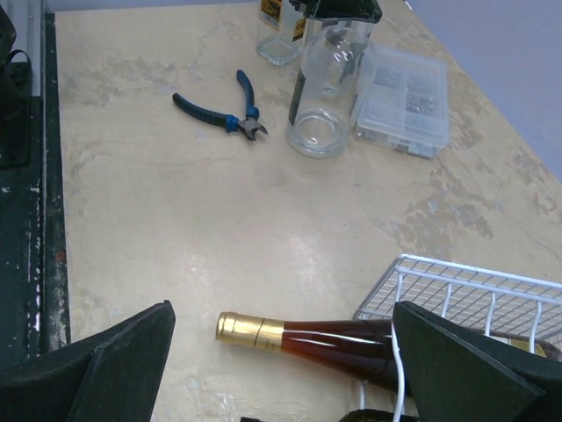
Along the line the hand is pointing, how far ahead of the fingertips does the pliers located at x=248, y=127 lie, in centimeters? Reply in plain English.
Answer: Ignoring sideways offset, the pliers located at x=248, y=127 is ahead of the fingertips along the gripper's axis by 40.3 cm.
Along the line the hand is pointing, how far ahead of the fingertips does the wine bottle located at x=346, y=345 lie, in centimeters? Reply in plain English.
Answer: Ignoring sideways offset, the wine bottle located at x=346, y=345 is ahead of the fingertips along the gripper's axis by 9.4 cm.
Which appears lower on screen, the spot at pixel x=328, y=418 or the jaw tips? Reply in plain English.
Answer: In the picture, the spot at pixel x=328, y=418 appears lower than the jaw tips.
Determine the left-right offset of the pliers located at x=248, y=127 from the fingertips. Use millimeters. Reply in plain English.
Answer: The lateral offset of the pliers located at x=248, y=127 from the gripper fingertips is 52 mm to the left.
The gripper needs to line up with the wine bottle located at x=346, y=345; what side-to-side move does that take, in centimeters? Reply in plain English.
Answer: Measured left/right from the fingertips, the wine bottle located at x=346, y=345 sits 5.6 cm to the right.
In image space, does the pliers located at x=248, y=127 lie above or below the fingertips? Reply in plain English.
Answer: The pliers located at x=248, y=127 appears above the fingertips in the frame.
